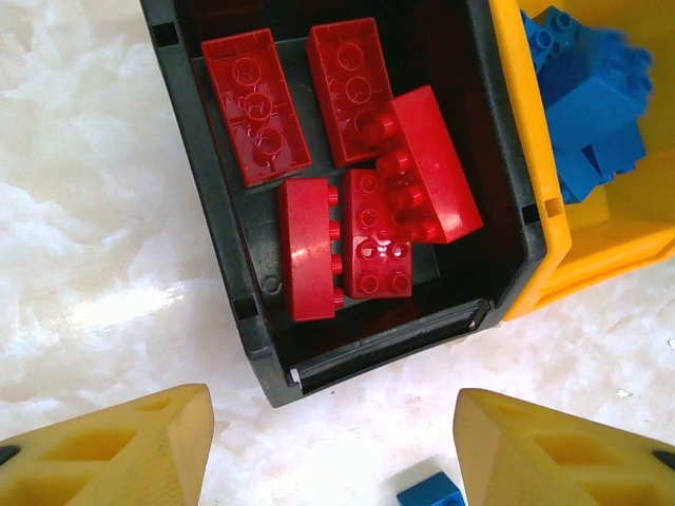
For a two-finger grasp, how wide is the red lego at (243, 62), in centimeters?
roughly 3.1 centimeters
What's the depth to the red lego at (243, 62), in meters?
roughly 0.186 meters
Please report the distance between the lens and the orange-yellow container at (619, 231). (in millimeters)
roughly 231 millimeters
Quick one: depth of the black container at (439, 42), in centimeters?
roughly 17.4 centimeters
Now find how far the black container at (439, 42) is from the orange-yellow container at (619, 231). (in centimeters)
roughly 15.0 centimeters
